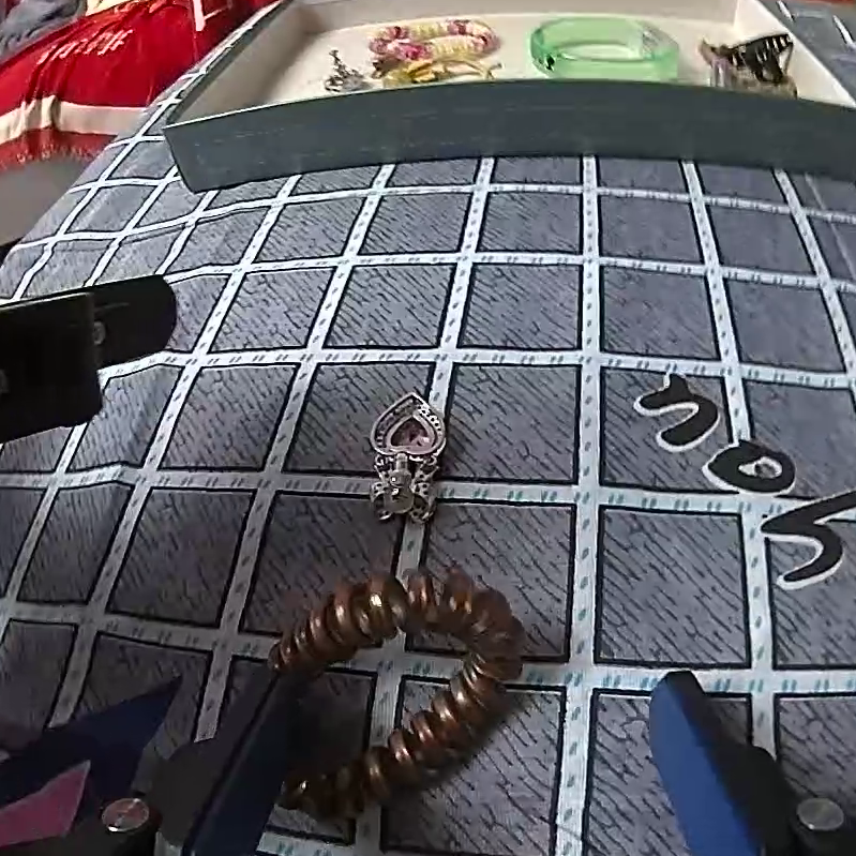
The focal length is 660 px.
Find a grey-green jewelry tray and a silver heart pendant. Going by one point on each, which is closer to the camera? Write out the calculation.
Grey-green jewelry tray: pixel (522, 131), depth ≈ 22.0 cm
Silver heart pendant: pixel (409, 457), depth ≈ 15.9 cm
Compare the depths: 15.9 < 22.0
Closer to the camera: silver heart pendant
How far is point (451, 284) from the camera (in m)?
0.194
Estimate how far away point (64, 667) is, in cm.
14.1
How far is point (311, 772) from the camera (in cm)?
12.5
